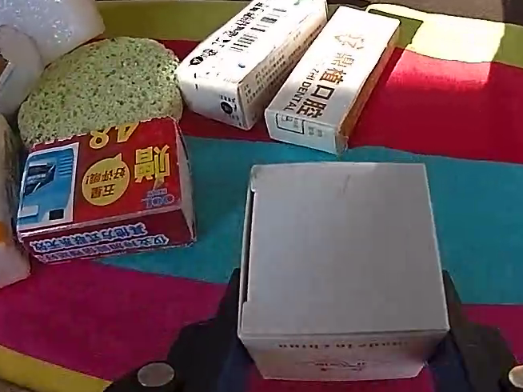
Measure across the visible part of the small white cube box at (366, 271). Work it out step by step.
True span ≈ 3.9 cm
Opposite edges: (241, 271), (441, 271)
Span in pixels = 441 - 241 = 200 px
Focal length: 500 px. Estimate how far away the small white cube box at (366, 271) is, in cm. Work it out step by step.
Depth = focal length * true span / span in pixels = 500 * 3.9 / 200 = 9.8 cm
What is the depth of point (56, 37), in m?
0.194
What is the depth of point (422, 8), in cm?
27.0
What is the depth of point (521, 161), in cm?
19.2
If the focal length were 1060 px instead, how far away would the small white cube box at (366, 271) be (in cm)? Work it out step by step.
Depth = focal length * true span / span in pixels = 1060 * 3.9 / 200 = 20.7 cm
